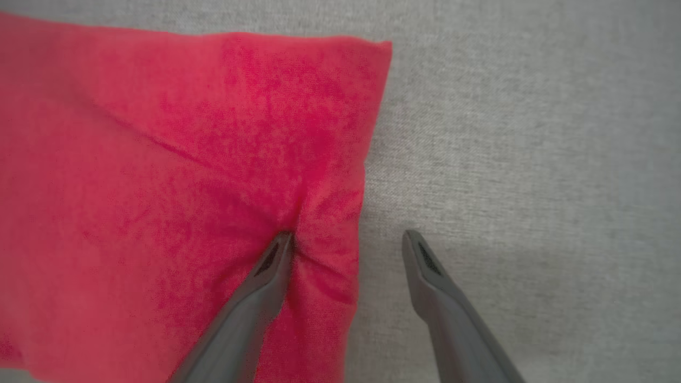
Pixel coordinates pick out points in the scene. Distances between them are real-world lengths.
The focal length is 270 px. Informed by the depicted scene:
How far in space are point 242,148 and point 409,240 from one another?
0.069m

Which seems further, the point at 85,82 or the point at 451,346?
the point at 85,82

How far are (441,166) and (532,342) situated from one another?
0.079 metres

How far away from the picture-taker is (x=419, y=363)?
102mm

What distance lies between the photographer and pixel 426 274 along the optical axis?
8.2 centimetres

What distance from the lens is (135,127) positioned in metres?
0.100

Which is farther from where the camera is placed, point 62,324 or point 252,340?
point 62,324

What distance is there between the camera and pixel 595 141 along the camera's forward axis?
0.106 m

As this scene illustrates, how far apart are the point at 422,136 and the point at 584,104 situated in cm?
7.2

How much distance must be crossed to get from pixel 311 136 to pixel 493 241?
81 millimetres

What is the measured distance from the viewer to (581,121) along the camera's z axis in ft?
0.351

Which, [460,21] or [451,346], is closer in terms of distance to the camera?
[451,346]

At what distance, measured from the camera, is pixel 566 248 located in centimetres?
10.4

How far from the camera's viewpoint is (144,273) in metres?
0.096

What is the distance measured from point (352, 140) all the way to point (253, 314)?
6.3 cm

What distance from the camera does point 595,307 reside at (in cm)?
10.3

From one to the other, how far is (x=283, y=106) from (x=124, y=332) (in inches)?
4.02

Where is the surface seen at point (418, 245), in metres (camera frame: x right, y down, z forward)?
(0.027, 0.019, 0.092)

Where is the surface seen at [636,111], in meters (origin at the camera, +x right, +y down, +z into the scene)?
(0.128, -0.034, 0.108)

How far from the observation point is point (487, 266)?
0.338 feet

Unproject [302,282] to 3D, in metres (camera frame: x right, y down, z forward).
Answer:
(-0.013, 0.032, 0.095)
